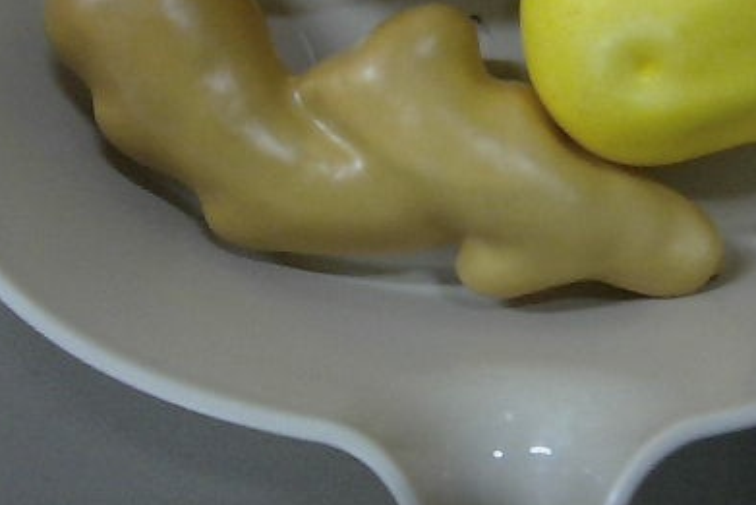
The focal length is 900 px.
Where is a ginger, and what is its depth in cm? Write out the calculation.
Position in the image: (397, 146)
Endpoints: (49, 31), (720, 248)
Size in pixels = √((720 − 49)² + (248 − 31)²) = 705 px
Actual size ≈ 13.1 cm
Depth = focal length × actual size ÷ size in pixels = 900 × 13.1 ÷ 705 = 16.7 cm
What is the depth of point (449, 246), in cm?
16.4
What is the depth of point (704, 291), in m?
0.16
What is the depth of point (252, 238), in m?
0.17
